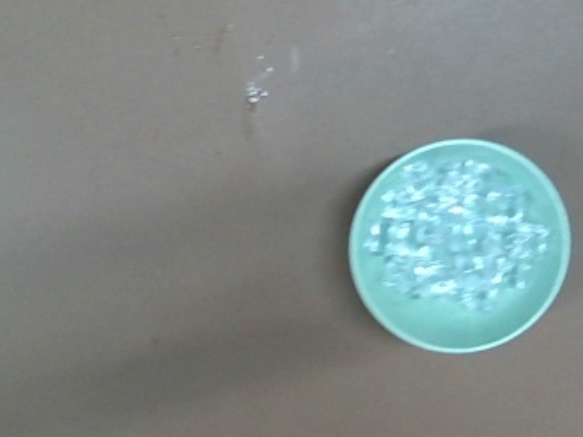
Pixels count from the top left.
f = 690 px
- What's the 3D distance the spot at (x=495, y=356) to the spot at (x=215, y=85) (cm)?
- Around 27.1cm.
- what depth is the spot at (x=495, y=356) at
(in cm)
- Depth: 47.9cm.
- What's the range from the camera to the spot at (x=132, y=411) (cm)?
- 50.8cm.
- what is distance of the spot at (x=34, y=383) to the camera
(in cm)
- The depth is 51.0cm.
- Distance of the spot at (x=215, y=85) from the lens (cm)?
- About 46.4cm.
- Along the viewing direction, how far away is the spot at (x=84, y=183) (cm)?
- Maybe 48.2cm.
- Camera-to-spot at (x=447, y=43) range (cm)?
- Estimated at 44.6cm.
